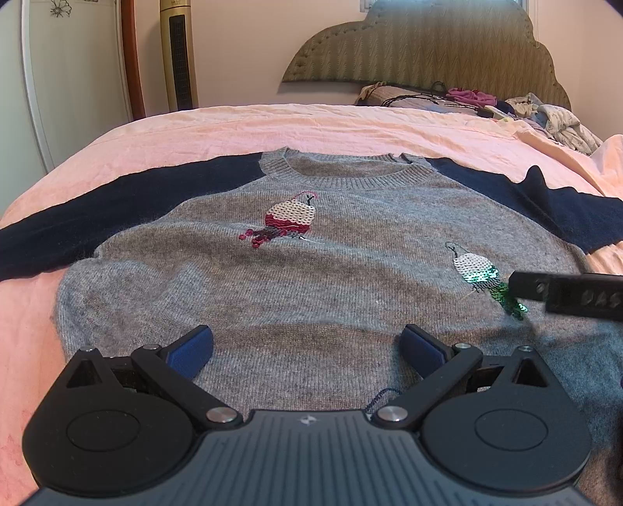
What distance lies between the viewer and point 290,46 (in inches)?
43.50

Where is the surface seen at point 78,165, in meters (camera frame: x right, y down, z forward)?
(-0.398, -0.172, 0.377)

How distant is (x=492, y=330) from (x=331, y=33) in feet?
4.764

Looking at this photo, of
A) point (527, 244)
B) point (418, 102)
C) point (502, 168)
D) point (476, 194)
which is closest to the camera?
point (527, 244)

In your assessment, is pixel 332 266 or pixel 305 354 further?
pixel 332 266

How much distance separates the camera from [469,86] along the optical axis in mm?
1245

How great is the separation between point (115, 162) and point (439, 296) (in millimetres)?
470

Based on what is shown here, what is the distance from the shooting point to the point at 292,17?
1004mm

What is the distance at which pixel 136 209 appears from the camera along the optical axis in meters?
0.257

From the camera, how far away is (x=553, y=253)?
0.207 meters

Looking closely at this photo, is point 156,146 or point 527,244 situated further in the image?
point 156,146

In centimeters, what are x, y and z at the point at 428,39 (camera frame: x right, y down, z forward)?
(63.0, -115.7, 108.2)

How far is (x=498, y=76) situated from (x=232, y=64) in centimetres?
149.4

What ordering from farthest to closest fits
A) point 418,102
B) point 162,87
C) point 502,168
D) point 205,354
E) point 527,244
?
point 162,87, point 418,102, point 502,168, point 527,244, point 205,354

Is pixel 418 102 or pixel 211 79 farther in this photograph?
pixel 211 79

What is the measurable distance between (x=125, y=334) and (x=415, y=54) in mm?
1638

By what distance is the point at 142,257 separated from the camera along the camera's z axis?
0.206m

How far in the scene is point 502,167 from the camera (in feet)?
1.196

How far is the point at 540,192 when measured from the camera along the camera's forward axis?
0.264 m

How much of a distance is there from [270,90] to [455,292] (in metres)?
1.397

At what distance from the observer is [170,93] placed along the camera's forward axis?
3.270 feet

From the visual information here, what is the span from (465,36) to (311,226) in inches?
66.63

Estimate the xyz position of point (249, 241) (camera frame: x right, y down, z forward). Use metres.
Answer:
(-0.041, -0.016, 0.208)
